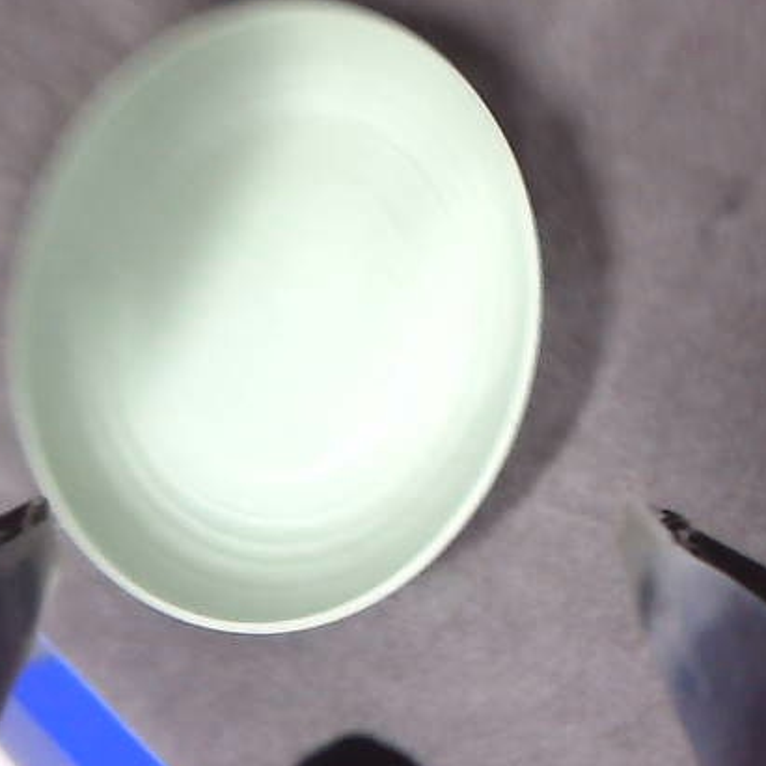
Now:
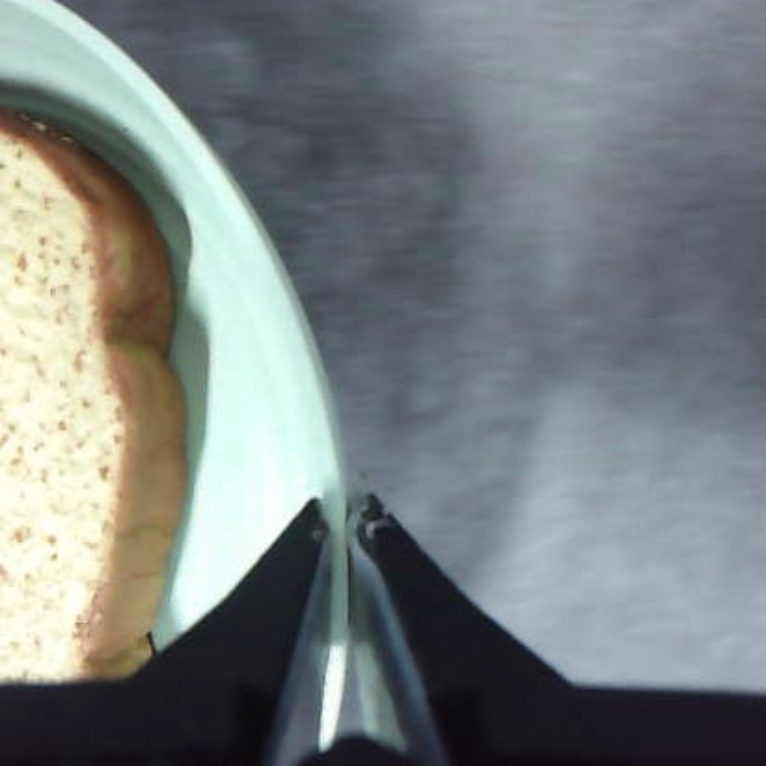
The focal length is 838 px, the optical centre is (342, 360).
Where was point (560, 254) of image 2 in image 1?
out of view
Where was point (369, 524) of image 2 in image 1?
on the gripper
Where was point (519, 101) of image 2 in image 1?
out of view
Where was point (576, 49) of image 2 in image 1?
out of view
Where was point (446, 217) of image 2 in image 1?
out of view
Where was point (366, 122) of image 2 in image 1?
out of view
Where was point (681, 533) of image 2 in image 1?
out of view
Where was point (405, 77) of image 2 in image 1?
out of view
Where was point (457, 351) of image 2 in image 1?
out of view
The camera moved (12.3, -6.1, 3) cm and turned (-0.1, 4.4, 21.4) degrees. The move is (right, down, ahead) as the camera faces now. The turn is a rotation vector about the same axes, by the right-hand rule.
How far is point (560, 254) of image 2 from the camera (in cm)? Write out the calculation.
Match in image 1: out of view, so can't triangulate
Estimated depth ≈ 15.4 cm
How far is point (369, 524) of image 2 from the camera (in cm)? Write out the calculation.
Match in image 1: it moves with the camera, so can't triangulate
Estimated depth ≈ 11.9 cm
